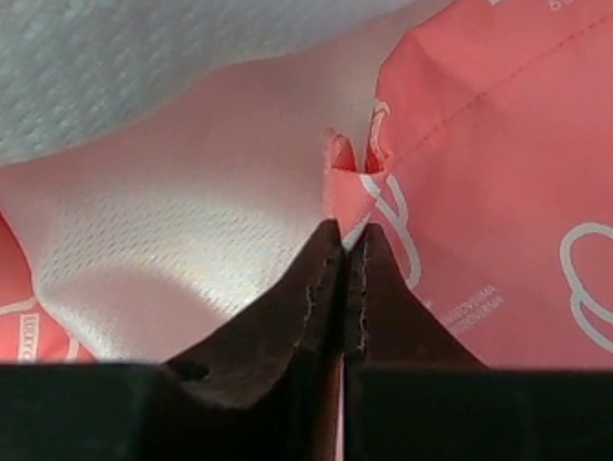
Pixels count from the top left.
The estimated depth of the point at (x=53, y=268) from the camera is 0.174 metres.
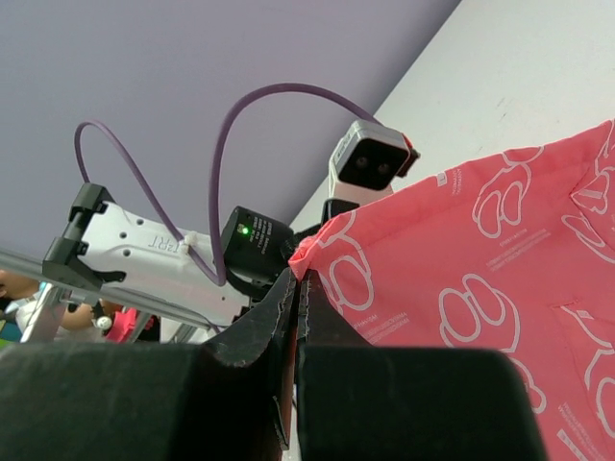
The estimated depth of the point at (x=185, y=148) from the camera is 0.758 metres.
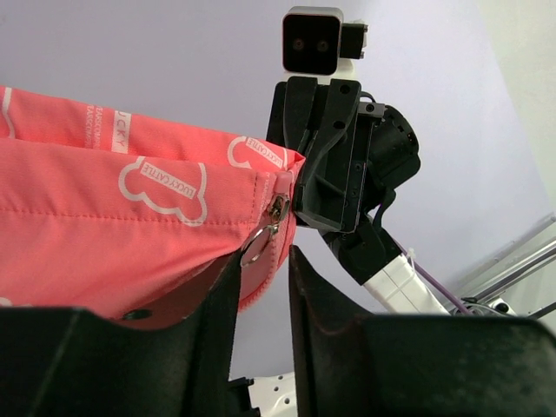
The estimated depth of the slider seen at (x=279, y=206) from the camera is 0.148 metres.
